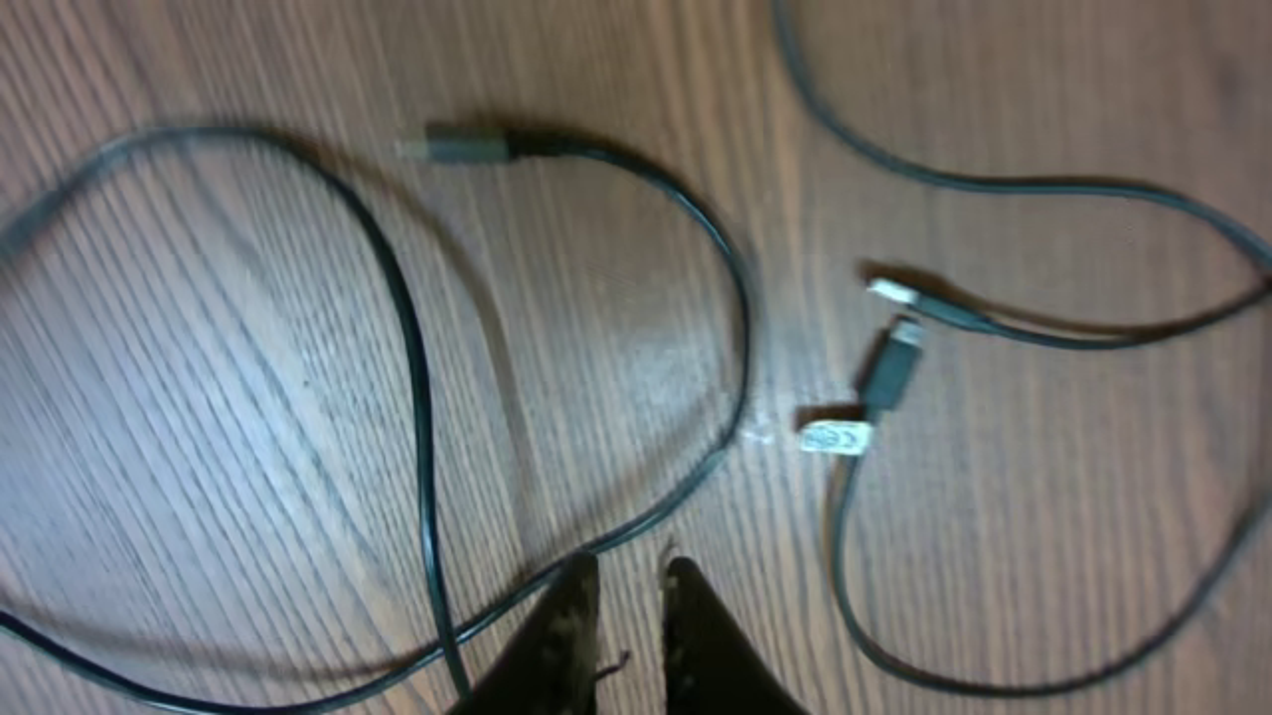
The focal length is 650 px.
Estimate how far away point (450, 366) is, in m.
0.202
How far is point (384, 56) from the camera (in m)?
0.177
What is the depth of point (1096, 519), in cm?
21.6
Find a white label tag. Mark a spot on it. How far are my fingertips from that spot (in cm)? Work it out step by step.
Where the fingertips would meet: pixel (631, 587), depth ≈ 9.5 cm
White label tag: pixel (827, 435), depth ≈ 20.0 cm
Forward = object depth - fingertip depth = 20.0 - 9.5 = 10.5 cm
Right of the fingertips ≈ 5.9 cm
Down from the fingertips ≈ -1.0 cm
Distance = √(forward² + right² + down²) = √(10.5² + 5.9² + (-1.0)²) = 12.1 cm
